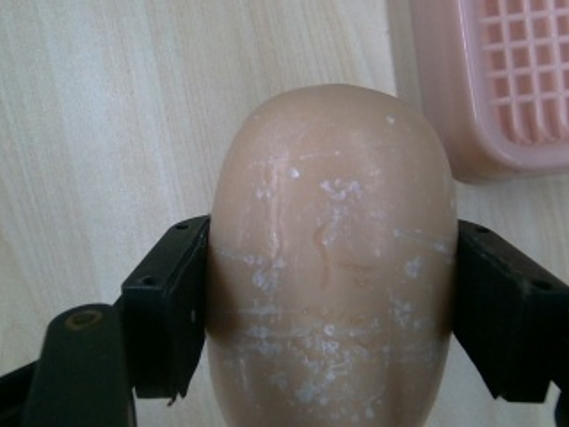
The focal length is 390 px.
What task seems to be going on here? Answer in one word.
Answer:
Grasping
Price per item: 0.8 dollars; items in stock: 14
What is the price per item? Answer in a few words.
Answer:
0.8 dollars
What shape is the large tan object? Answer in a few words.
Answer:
A rounded oval
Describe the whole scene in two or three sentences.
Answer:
A smooth tan object that looks like a bar of soap, with white specks and scratches, sits between two black gripper fingers. Below it is a pale surface with a wood grain pattern. Part of a pink container with a grid pattern shows in the top right corner.
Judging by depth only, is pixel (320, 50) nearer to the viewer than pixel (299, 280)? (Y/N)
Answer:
N
